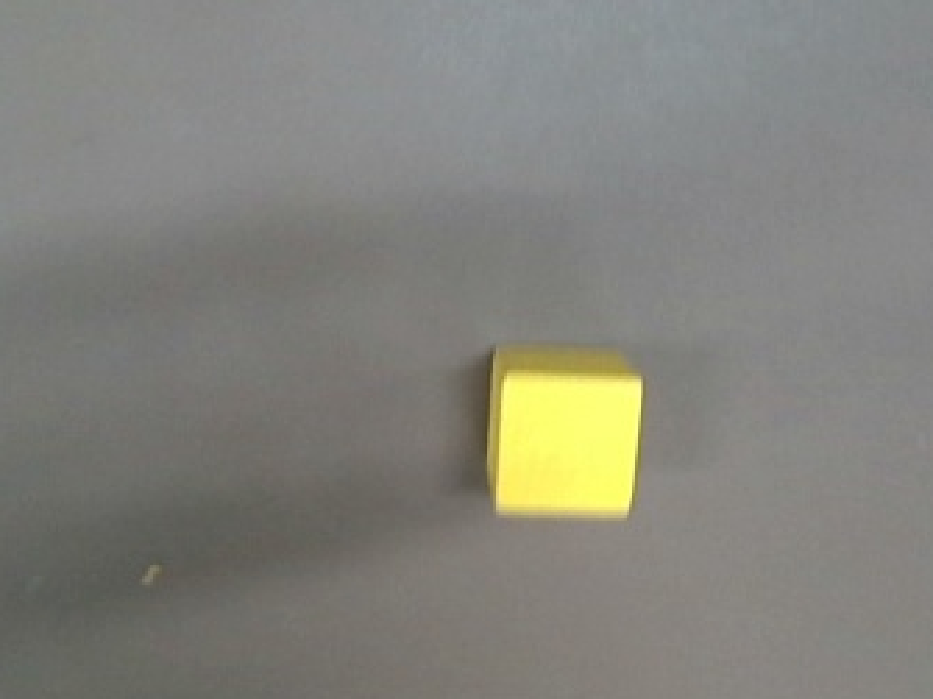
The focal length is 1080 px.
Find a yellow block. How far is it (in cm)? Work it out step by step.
Location: (563, 444)
Edges: (491, 429), (639, 433)
Size in the image = √((639 - 491)² + (433 - 429)²) = 148 px
Physical size ≈ 5.1 cm
Depth = focal length · physical size / size in the image = 1080 · 5.1 / 148 = 37.2 cm
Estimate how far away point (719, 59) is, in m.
0.392
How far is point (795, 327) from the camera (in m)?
0.418
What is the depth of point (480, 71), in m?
0.386
